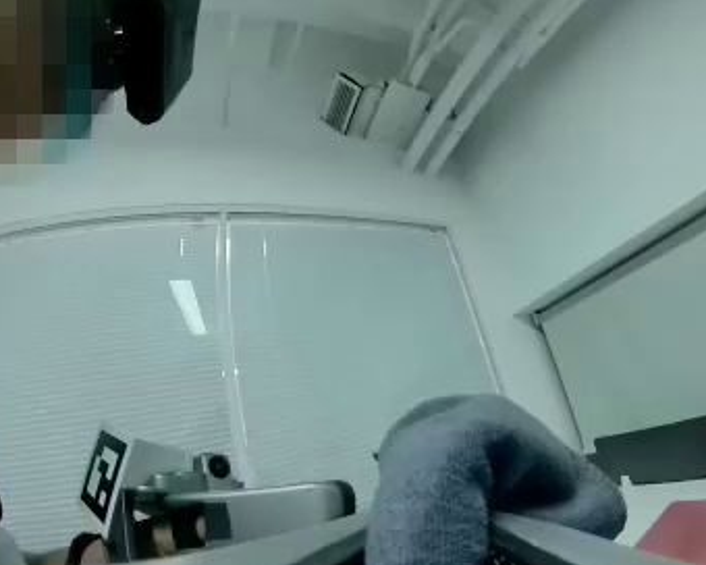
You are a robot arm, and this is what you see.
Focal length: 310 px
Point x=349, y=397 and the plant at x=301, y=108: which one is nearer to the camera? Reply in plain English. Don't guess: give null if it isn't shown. null
Distance between the cloth at x=449, y=551 and point x=397, y=266 please
Reply in plain English. Don't guess: give null if it isn't shown. Roughly 145 centimeters in a straight line.
Given point x=661, y=237 and point x=227, y=142, return the one closer to the camera. Reply in plain English. The closer one is point x=661, y=237.
